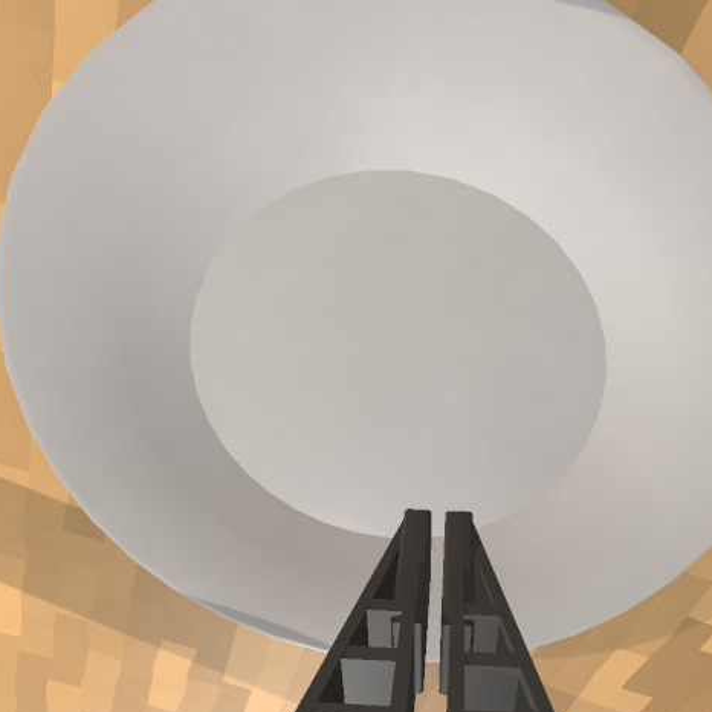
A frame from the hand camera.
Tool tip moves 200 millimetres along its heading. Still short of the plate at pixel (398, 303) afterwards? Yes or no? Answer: No
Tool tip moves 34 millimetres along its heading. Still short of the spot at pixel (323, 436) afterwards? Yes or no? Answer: Yes
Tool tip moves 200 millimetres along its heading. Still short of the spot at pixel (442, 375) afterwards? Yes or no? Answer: No
